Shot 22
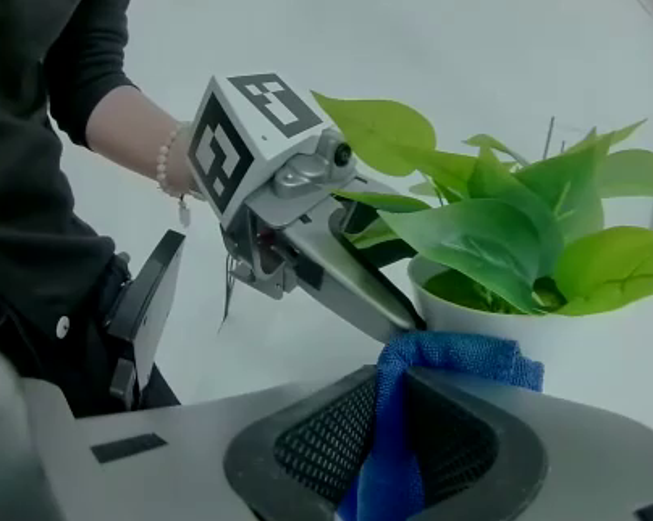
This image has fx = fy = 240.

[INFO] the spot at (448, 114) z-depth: 48.4 centimeters
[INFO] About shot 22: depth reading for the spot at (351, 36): 42.5 centimeters
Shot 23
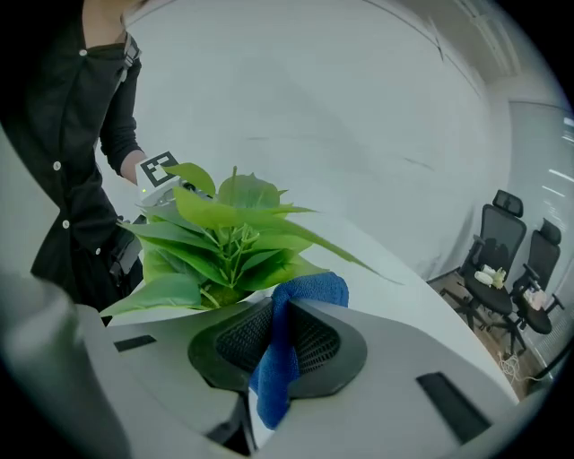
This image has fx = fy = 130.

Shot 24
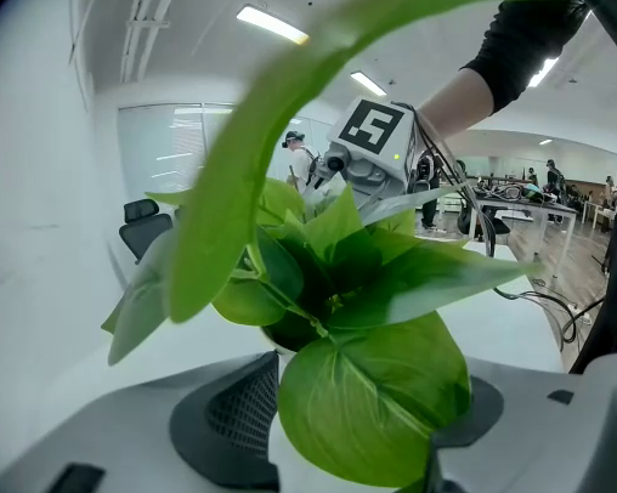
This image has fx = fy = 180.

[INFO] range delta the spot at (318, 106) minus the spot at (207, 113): 143.1 centimeters
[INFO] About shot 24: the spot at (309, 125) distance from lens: 351.3 centimeters
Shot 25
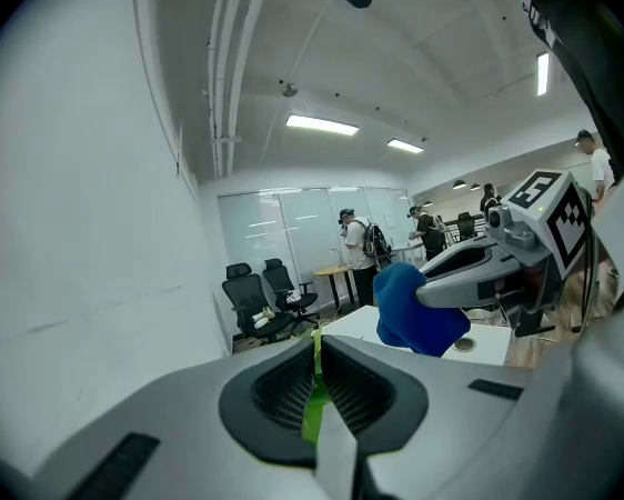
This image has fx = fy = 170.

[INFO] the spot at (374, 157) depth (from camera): 419.4 centimeters
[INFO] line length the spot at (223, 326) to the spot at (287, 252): 158.8 centimeters
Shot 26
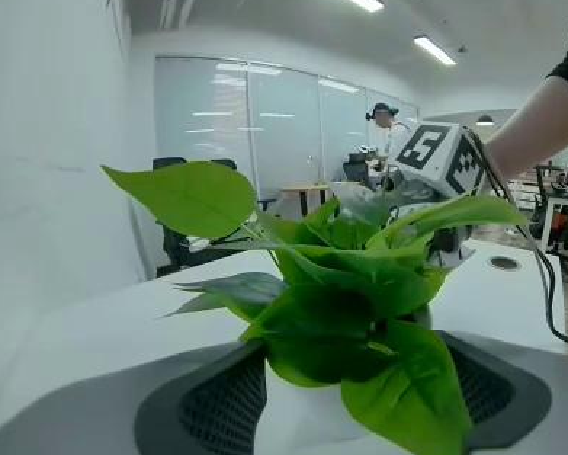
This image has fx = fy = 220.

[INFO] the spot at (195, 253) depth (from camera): 162.7 centimeters
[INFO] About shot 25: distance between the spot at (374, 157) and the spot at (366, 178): 79.7 centimeters
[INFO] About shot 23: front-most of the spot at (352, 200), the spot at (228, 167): the spot at (228, 167)
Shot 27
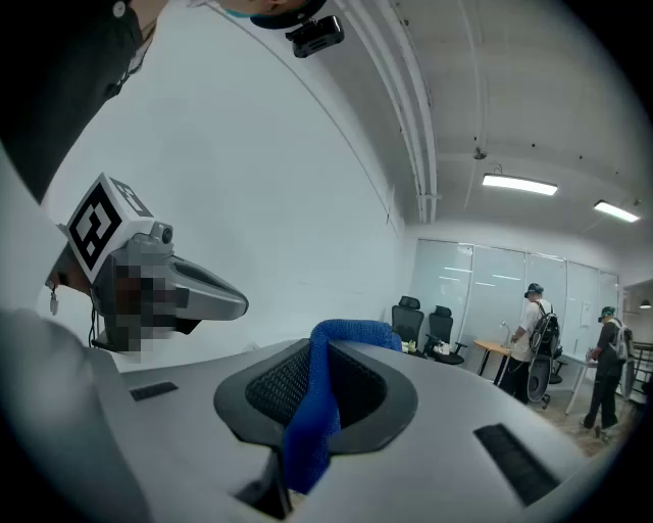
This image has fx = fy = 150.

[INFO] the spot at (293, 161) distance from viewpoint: 69.6 centimeters
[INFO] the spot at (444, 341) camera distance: 206.9 centimeters
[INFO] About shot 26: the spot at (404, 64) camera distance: 365.4 centimeters
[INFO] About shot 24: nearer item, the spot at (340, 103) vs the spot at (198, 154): the spot at (198, 154)
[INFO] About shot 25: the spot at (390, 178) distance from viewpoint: 451.8 centimeters
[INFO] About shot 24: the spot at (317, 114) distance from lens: 362.1 centimeters
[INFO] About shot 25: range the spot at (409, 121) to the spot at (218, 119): 442.0 centimeters
